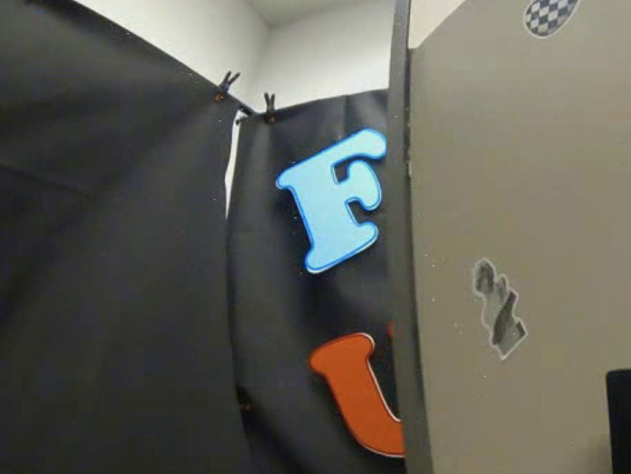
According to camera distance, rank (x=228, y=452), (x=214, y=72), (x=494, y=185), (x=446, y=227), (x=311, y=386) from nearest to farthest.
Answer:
1. (x=494, y=185)
2. (x=446, y=227)
3. (x=228, y=452)
4. (x=311, y=386)
5. (x=214, y=72)

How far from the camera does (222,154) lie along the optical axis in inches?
40.37

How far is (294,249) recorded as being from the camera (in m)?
1.027

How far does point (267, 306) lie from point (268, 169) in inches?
14.50

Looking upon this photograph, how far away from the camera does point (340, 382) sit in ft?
3.058

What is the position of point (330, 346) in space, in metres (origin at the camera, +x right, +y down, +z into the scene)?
(0.027, 0.264, 0.954)

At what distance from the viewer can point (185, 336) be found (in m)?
0.832

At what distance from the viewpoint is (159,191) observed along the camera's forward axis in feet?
2.776

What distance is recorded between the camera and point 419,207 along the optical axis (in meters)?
0.345

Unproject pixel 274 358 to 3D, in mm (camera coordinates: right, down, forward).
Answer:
(-103, 293, 966)

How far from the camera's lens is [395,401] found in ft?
2.886

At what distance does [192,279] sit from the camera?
0.886 metres

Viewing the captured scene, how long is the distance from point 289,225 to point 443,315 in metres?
0.769

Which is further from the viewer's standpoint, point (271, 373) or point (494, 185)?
point (271, 373)

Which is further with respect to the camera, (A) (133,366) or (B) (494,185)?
(A) (133,366)

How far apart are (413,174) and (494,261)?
0.138 metres

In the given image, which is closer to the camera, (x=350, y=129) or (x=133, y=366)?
(x=133, y=366)

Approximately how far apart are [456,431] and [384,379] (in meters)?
0.666

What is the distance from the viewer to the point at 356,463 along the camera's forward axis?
0.877 m

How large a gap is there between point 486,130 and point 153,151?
0.726 metres

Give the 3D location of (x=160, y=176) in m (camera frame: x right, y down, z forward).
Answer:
(-0.321, -0.145, 0.850)

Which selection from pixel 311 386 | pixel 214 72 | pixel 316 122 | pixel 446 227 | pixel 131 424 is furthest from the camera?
pixel 214 72

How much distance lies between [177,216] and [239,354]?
36.8cm
